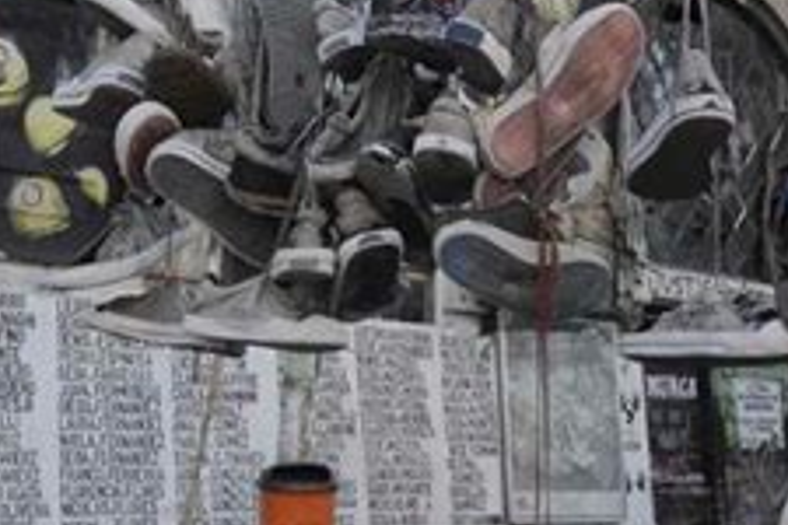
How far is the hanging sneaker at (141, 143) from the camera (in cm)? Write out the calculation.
Edge pixels: (167, 107), (127, 187)
Physical size across the line of sight ≈ 32.5 cm
Size in the image = √((167 − 127)² + (187 − 107)²) = 89 px
Focal length ≈ 2050 px
Distance = focal length × physical size ÷ size in the image = 2050 × 32.5 ÷ 89 = 748.6 cm
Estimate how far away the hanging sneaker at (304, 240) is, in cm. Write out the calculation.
Edge pixels: (304, 200), (304, 295)
Physical size across the line of sight ≈ 33.8 cm
Size in the image = 295 − 200 = 95 px
Distance = focal length × physical size ÷ size in the image = 2050 × 33.8 ÷ 95 = 729.4 cm
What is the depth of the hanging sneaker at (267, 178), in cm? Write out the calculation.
Edge pixels: (250, 133), (251, 211)
Physical size across the line of sight ≈ 28.2 cm
Size in the image = √((251 − 250)² + (211 − 133)²) = 78 px
Distance = focal length × physical size ÷ size in the image = 2050 × 28.2 ÷ 78 = 741.2 cm
